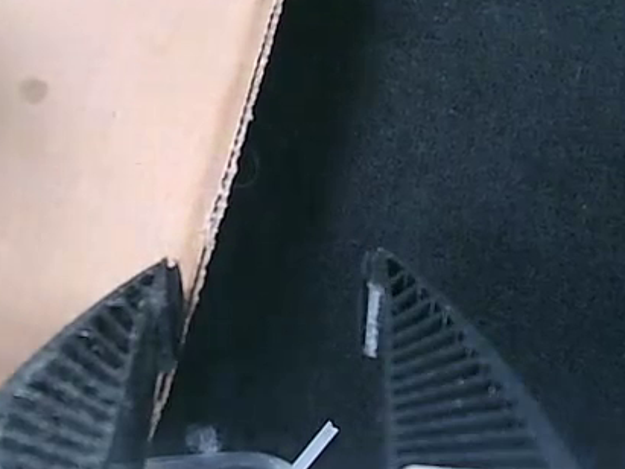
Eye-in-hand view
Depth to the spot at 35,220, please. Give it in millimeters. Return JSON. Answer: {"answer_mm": 155}
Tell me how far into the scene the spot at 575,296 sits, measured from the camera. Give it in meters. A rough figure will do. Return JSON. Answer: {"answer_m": 0.19}
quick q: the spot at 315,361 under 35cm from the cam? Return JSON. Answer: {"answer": true}
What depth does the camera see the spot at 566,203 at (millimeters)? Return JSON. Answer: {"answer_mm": 193}
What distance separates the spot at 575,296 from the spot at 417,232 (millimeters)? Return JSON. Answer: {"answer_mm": 45}
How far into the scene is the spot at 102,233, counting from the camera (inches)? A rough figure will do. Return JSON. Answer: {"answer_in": 6}
